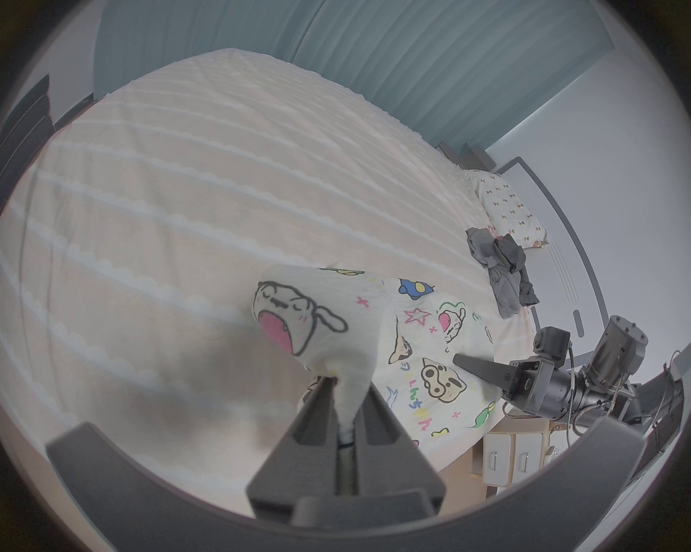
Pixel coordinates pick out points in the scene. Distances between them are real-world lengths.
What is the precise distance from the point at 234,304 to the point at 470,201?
3.565 feet

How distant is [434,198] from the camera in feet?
1.724

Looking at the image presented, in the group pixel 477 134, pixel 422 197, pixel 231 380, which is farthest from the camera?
pixel 477 134

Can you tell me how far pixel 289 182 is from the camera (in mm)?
255

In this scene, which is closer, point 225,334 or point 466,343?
point 225,334

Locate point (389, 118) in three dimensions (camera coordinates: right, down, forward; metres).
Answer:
(0.239, -0.836, 0.789)

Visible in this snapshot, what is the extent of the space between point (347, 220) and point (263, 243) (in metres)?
0.136

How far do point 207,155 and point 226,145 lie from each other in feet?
0.134

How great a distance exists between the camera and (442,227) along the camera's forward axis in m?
0.462

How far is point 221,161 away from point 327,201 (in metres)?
0.170

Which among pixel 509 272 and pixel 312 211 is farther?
pixel 509 272

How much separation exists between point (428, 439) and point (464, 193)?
41.68 inches

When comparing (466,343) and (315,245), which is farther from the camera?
(315,245)

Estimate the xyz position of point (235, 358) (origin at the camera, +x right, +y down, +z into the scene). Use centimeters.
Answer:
(-9.6, 7.3, 14.3)

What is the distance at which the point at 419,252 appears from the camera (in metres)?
0.349

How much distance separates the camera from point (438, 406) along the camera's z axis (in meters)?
0.129

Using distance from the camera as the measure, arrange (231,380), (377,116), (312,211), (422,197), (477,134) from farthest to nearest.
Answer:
(477,134), (377,116), (422,197), (312,211), (231,380)

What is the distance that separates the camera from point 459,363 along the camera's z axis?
16.2 centimetres

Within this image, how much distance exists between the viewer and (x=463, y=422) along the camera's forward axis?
12.8 cm

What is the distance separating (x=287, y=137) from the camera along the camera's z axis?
0.299m

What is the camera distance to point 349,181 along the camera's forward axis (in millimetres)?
329

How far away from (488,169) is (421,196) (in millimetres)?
1329

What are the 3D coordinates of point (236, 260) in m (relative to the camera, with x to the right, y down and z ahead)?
(-0.112, -0.017, 0.178)
